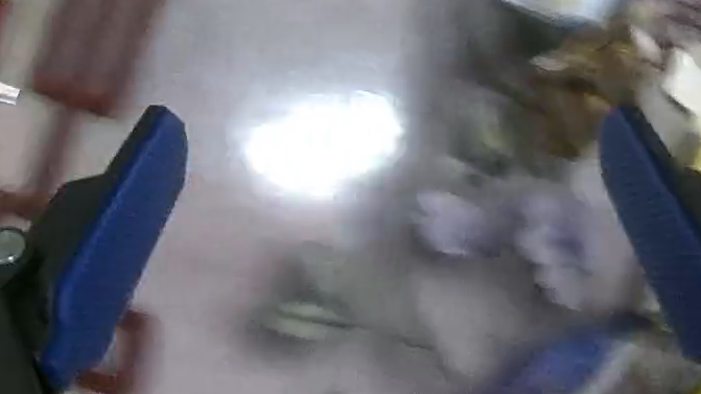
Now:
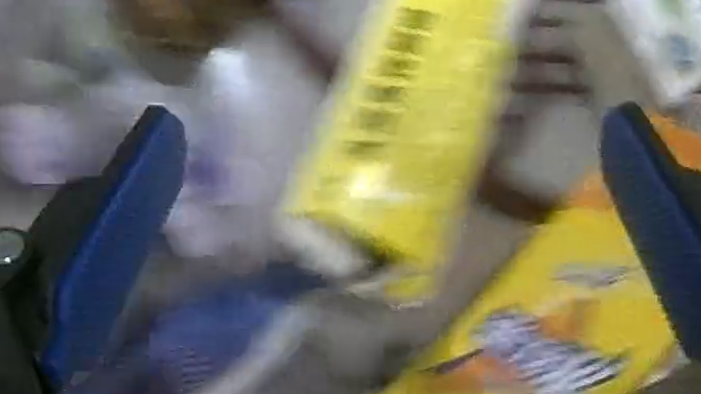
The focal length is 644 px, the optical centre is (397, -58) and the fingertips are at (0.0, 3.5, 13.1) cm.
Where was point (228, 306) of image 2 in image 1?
[581, 345]
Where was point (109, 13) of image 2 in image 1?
[499, 120]
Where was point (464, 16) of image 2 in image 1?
out of view
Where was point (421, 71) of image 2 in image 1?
out of view
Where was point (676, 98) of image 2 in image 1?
out of view
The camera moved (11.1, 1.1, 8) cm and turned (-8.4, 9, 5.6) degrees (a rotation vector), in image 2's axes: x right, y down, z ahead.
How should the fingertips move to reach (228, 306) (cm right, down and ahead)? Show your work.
In image 1: (581, 345)
Lens distortion: too large to triangulate
Estimated depth ~ 18.1 cm
Right of the camera ~ -5.5 cm
Down from the camera ~ 11.9 cm
Offset = (right, down, depth) - fingertips = (-5.5, 11.9, 18.1) - (0.0, 3.5, 13.1) = (-5.5, 8.4, 5.0) cm
Would closing now pinch that exact spot? no
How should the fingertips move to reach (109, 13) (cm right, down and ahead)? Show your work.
In image 1: (499, 120)
Lens distortion: too large to triangulate
Estimated depth ~ 21.6 cm
Right of the camera ~ -10.4 cm
Down from the camera ~ 2.6 cm
Offset = (right, down, depth) - fingertips = (-10.4, 2.6, 21.6) - (0.0, 3.5, 13.1) = (-10.4, -0.9, 8.5) cm
Would closing now pinch that exact spot? no
